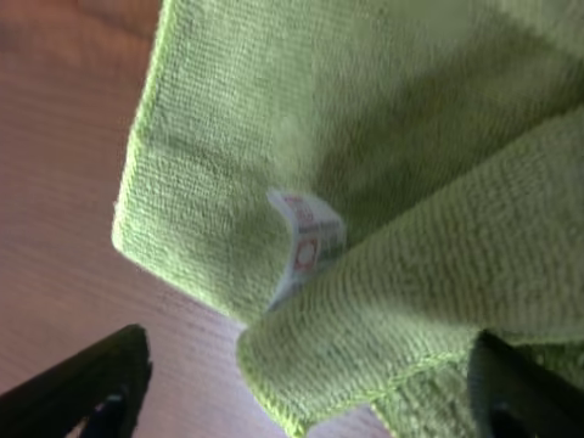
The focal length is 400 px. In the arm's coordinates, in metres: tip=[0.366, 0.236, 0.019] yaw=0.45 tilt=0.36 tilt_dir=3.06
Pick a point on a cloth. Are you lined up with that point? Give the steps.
Cloth: pixel (445, 145)
Where the gripper would land: (310, 356)
Gap right in the picture ≈ 0.027 m
Gap up in the picture ≈ 0.050 m
Picture right, in the arm's axes = (cos(yaw), sin(yaw)) = (cos(0.45), sin(0.45)) = (0.900, 0.435)
Picture up, in the arm's axes = (-sin(yaw), cos(yaw)) = (-0.435, 0.900)
Move = gap right * picture right + gap up * picture up = 0.027 * (0.900, 0.435) + 0.050 * (-0.435, 0.900) = (0.003, 0.057) m
Target = tip + move = (0.366, 0.236) + (0.003, 0.057) = (0.369, 0.293) m
Distance to move = sqrt(0.003^2 + 0.057^2) = 0.057 m
Lined up (within 0.02 m)? 0.057 >= 0.02, so no
